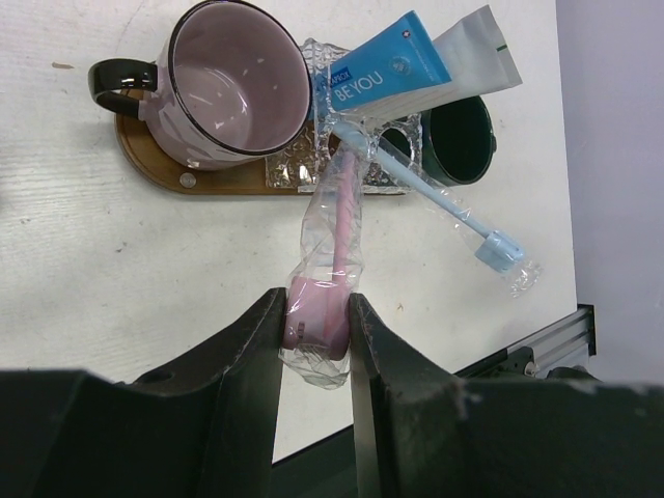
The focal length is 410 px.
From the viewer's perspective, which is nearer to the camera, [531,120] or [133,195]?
[133,195]

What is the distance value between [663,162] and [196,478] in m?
0.776

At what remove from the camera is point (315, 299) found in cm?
13.7

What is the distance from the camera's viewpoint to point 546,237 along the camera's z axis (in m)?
0.647

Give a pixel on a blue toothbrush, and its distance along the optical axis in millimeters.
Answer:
(442, 202), 299 millimeters

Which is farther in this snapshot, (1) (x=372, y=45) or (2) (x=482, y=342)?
(2) (x=482, y=342)

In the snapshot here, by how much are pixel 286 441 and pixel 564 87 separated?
71.7 cm

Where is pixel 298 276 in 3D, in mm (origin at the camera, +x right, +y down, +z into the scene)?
(-11, 8, 143)

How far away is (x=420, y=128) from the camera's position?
328 millimetres

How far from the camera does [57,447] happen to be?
0.104 feet

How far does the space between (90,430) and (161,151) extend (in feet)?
0.939

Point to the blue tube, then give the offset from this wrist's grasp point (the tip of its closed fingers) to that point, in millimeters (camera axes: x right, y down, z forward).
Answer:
[389,67], offset (41, -129, 96)

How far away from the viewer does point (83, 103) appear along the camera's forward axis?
28.6cm

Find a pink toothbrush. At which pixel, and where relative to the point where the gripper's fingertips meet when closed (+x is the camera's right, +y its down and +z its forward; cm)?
[343, 208], offset (1.1, -3.7, 3.1)

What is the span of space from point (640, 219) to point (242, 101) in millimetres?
654

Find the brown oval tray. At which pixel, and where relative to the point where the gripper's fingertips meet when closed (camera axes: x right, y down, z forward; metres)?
[156,161], offset (-0.119, -0.083, 0.139)

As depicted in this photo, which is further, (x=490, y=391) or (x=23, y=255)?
(x=23, y=255)

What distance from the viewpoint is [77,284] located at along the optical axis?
0.936 ft

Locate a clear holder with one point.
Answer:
[296,166]

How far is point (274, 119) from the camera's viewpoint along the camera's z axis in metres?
0.284

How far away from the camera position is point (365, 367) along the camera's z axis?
82mm

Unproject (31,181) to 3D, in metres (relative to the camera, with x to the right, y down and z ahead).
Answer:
(-0.199, -0.049, 0.269)
